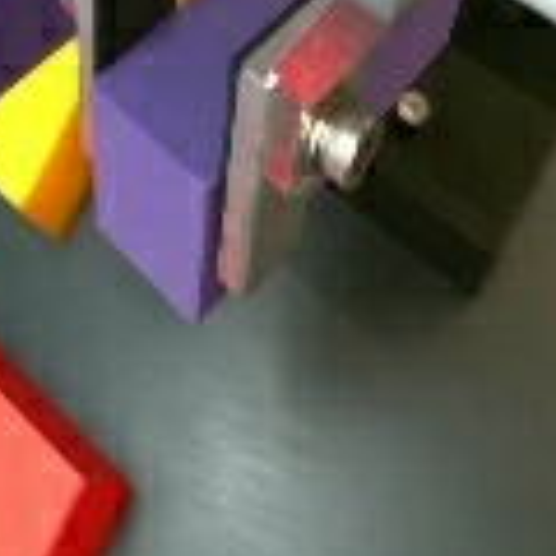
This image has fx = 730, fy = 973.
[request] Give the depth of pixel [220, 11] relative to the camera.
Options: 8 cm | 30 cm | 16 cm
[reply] 16 cm
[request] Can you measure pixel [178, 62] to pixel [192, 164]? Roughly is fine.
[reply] 2 cm
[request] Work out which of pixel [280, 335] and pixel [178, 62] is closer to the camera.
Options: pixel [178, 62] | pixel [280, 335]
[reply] pixel [178, 62]
